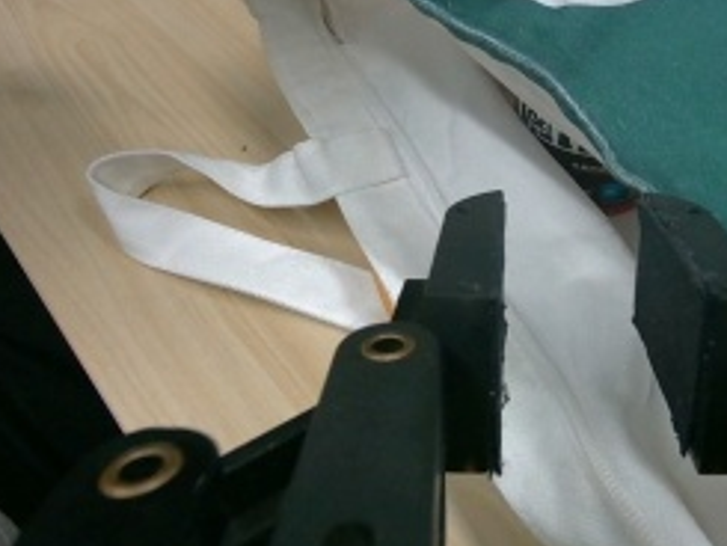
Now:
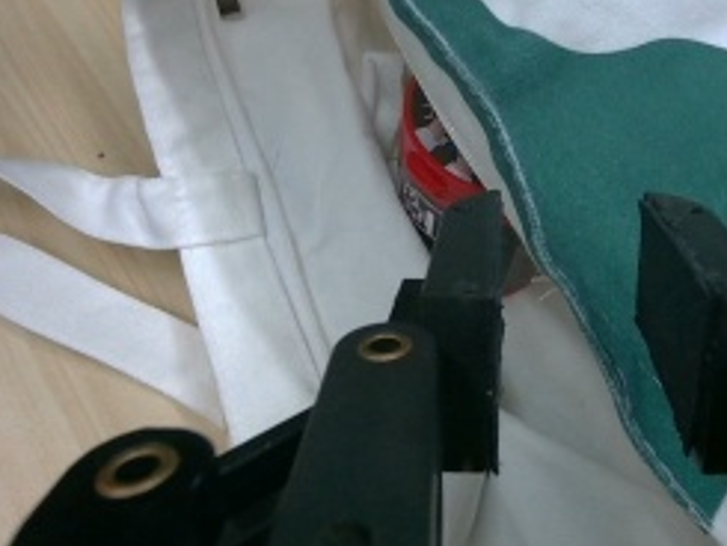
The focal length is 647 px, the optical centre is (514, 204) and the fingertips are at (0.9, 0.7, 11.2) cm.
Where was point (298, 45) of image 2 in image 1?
[409, 37]
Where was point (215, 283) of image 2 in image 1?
[370, 217]
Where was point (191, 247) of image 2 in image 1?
[345, 193]
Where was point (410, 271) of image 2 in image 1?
[546, 182]
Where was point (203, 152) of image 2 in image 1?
[341, 121]
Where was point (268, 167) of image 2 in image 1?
[398, 123]
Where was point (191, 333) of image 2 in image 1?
[354, 271]
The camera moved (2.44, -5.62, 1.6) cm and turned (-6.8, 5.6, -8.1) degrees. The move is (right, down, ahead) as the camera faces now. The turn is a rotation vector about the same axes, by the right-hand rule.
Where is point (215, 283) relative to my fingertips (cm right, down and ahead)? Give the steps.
Same point in image 1: (370, 217)
Lens distortion: small
Corrected for the turn = (370, 217) rotated by (6.8, -5.6, 8.1) degrees = (306, 114)
Parallax in y = 114 - 283 = -169 px
Pixels from centre = 114 - 204 = -90 px
Depth = (focal length × move down - pixels from centre × move ahead) / parallax = (647 × (-5.62) - (-90) × 1.6) / (-169) = (-3636.14 - (-144)) / (-169) = -3492.14 / (-169) = 20.7 cm
Right of the camera = (x - centre x) × depth / focal length = (215 - 514) × 20.7 / 647 = -9.6 cm
Down from the camera = (y - centre y) × depth / focal length = (283 - 204) × 20.7 / 647 = 2.5 cm
Offset = (right, down, depth) - fingertips = (-9.6, 2.5, 20.7) - (0.9, 0.7, 11.2) = (-10.5, 1.8, 9.5) cm
Between the fingers? no
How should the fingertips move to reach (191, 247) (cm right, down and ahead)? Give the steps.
Same point in image 1: (345, 193)
Lens distortion: small
Corrected for the turn = (345, 193) rotated by (6.8, -5.6, 8.1) degrees = (282, 85)
Parallax in y = 85 - 247 = -162 px
Pixels from centre = 85 - 204 = -119 px
Depth = (focal length × move down - pixels from centre × move ahead) / parallax = (647 × (-5.62) - (-119) × 1.6) / (-162) = (-3636.14 - (-190.4)) / (-162) = -3445.74 / (-162) = 21.3 cm
Right of the camera = (x - centre x) × depth / focal length = (191 - 514) × 21.3 / 647 = -10.6 cm
Down from the camera = (y - centre y) × depth / focal length = (247 - 204) × 21.3 / 647 = 1.4 cm
Offset = (right, down, depth) - fingertips = (-10.6, 1.4, 21.3) - (0.9, 0.7, 11.2) = (-11.5, 0.7, 10.1) cm
Between the fingers? no
